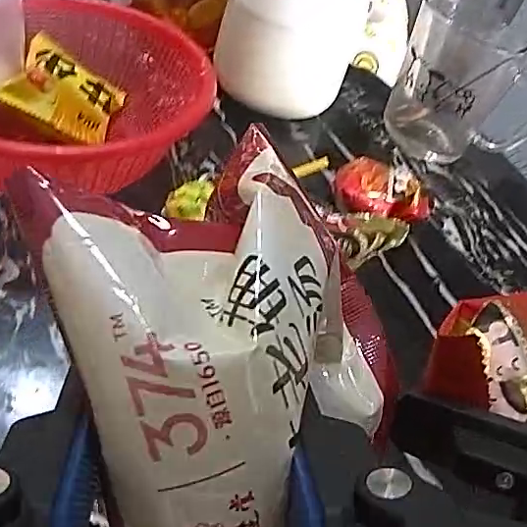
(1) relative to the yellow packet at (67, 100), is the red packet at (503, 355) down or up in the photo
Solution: down
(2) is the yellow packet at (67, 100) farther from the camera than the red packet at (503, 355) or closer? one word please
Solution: farther
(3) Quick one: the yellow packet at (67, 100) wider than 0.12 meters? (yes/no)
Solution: No.
